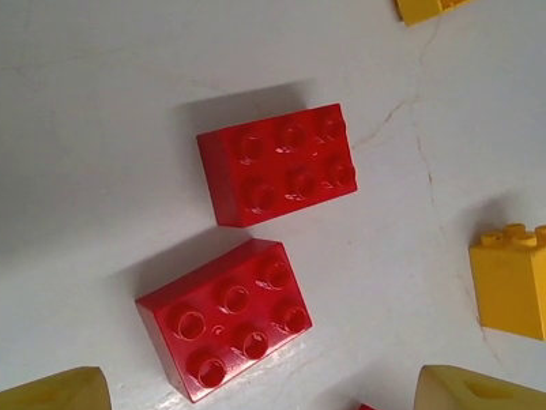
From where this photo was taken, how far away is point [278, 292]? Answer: 17.5 cm
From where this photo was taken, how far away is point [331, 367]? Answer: 20.9 cm
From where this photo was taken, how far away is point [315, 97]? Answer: 20.4 cm
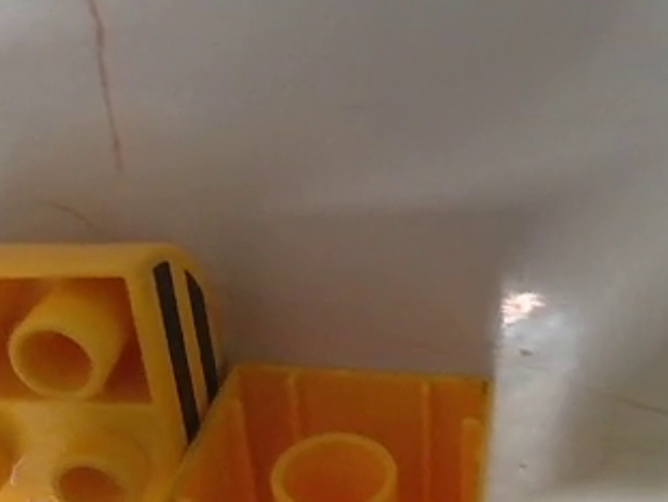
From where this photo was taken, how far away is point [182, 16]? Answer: 8.4 cm
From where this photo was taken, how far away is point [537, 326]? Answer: 9.2 cm
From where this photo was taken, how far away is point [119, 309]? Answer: 8.1 cm
